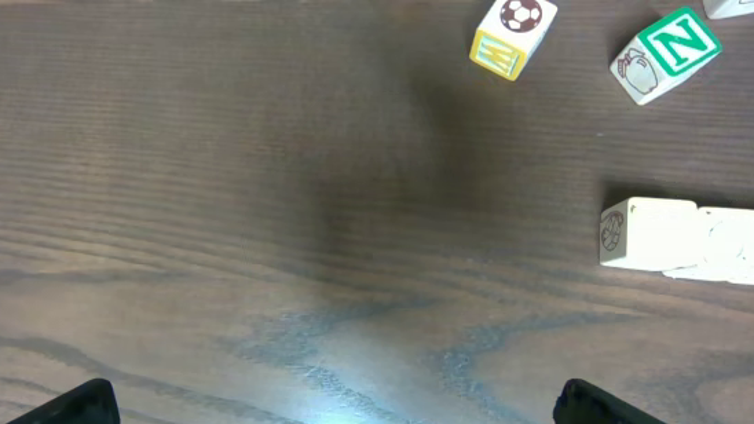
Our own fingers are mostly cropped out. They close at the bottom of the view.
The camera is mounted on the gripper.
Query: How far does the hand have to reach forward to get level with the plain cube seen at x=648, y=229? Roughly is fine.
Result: About 0.12 m.
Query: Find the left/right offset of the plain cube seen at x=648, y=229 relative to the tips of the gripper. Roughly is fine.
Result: 0.15 m right, more or less.
